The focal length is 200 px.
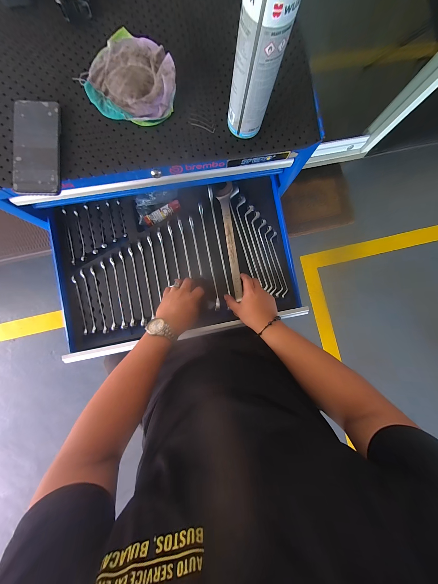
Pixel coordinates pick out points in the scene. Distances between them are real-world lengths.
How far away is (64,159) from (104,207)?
0.163 metres

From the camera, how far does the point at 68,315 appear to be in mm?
503

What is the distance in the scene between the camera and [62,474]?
0.868 feet

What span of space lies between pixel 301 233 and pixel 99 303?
4.313 ft

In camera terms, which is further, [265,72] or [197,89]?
[197,89]

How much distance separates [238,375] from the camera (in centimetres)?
49.8

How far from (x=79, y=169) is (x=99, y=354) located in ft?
1.286

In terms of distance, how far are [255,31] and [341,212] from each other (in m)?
1.447

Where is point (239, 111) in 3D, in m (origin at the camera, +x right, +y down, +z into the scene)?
(0.035, -0.302, 0.337)

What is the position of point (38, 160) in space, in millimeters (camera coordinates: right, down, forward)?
(-311, -228, 347)

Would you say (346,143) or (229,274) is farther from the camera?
(346,143)

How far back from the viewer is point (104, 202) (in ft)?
1.688

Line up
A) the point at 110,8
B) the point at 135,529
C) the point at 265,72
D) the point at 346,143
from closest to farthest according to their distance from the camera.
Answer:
the point at 135,529, the point at 265,72, the point at 110,8, the point at 346,143

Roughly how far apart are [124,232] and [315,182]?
1365mm

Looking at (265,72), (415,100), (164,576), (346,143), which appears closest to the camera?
(164,576)

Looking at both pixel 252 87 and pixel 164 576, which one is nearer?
pixel 164 576

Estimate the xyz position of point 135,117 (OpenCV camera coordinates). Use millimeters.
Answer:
(-150, -312, 359)

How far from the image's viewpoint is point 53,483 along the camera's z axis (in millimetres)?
257

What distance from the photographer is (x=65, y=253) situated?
1.657 feet

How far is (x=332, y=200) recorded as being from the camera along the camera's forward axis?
1.393 metres

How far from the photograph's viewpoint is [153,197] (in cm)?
49.2

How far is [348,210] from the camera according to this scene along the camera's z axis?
54.59 inches

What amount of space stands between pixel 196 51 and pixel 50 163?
0.342m
